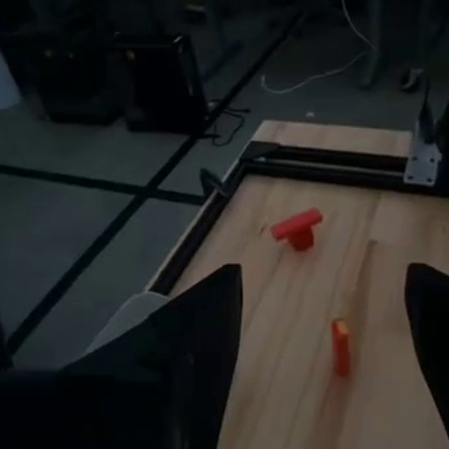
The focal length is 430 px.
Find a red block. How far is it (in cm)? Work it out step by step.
Position in the image: (293, 229)
Edge pixels: (293, 217), (307, 248)
Size in pixels = √((307 - 293)² + (248 - 217)²) = 34 px
Real size ≈ 5.2 cm
Distance from the camera = focal length · real size / size in pixels = 430 · 5.2 / 34 = 65.8 cm
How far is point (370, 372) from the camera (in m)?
0.495
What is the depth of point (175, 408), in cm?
6.1
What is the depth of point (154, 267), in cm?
182.6
